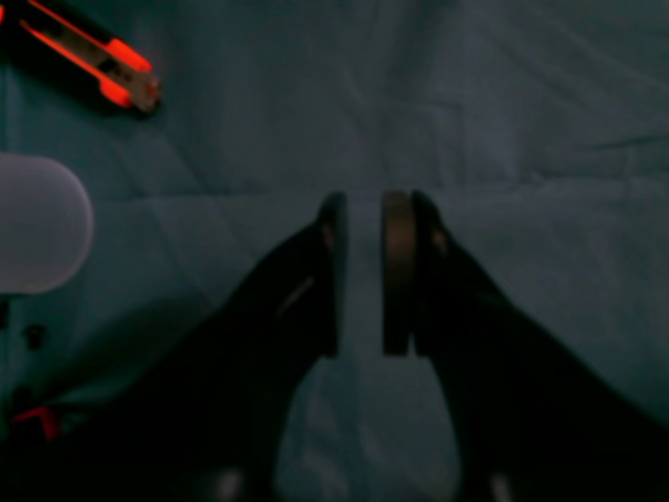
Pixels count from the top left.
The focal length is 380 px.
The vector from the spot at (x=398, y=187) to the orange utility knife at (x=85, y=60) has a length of 20 cm.
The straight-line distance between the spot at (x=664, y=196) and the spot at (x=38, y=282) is 33 cm.
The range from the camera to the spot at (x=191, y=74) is 22 cm.
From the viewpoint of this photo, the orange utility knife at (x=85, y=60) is 23 cm away.
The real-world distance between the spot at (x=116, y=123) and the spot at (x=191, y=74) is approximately 6 cm.
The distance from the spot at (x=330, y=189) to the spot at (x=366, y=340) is 8 cm.
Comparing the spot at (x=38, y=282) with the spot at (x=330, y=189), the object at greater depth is the spot at (x=38, y=282).
